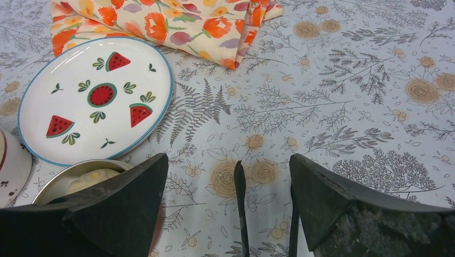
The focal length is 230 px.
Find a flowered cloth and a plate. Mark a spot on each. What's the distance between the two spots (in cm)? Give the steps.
Flowered cloth: at (209, 28), depth ≈ 31.4 cm
Plate: at (98, 93), depth ≈ 32.3 cm
Offset across the image ≈ 17.9 cm
Depth offset = 32.3 − 31.4 = 0.9 cm
Total distance = √(offset across the image² + depth offset²) = √(17.9² + 0.9²) = 17.9 cm
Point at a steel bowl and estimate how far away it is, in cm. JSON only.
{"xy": [54, 190], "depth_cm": 22.5}
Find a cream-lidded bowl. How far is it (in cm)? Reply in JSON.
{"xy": [14, 155], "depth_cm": 27.5}
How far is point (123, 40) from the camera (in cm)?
35.2
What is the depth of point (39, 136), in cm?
29.4
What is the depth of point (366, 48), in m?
0.341
